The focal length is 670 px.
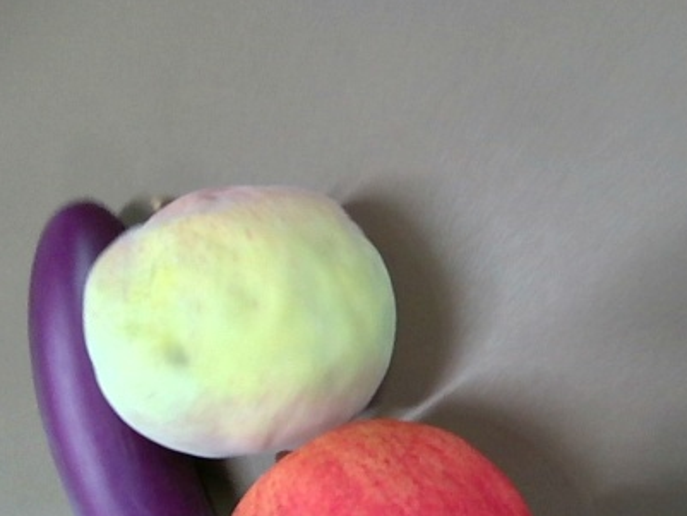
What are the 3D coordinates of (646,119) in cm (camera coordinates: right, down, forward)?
(8.4, -3.9, 17.8)

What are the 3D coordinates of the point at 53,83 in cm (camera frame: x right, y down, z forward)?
(-11.1, -6.7, 27.8)

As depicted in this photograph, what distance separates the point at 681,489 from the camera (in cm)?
17.1

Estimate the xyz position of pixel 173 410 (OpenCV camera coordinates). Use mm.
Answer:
(-40, 36, 160)

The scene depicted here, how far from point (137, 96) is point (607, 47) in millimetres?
166

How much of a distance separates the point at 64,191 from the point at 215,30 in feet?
0.290

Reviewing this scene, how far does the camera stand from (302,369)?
0.163m

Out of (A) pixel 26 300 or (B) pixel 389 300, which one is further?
(A) pixel 26 300

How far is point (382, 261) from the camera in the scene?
0.633 ft

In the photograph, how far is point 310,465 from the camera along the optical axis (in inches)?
5.79

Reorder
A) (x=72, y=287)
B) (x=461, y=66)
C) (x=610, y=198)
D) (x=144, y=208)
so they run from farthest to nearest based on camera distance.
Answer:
(x=144, y=208)
(x=72, y=287)
(x=461, y=66)
(x=610, y=198)

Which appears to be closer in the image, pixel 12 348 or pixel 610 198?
pixel 610 198

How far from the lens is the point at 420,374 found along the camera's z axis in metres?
0.207

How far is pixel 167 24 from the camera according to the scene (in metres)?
0.253

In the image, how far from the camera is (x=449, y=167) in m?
0.204

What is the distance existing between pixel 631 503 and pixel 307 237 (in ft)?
0.389

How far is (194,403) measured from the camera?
159 mm

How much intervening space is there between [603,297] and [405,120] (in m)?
0.082

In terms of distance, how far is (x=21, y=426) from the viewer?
28.2 centimetres

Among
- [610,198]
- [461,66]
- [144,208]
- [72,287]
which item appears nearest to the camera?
[610,198]

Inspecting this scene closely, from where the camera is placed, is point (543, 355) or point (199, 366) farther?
point (543, 355)

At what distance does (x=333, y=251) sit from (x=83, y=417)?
103mm

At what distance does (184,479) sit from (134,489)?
1.5cm
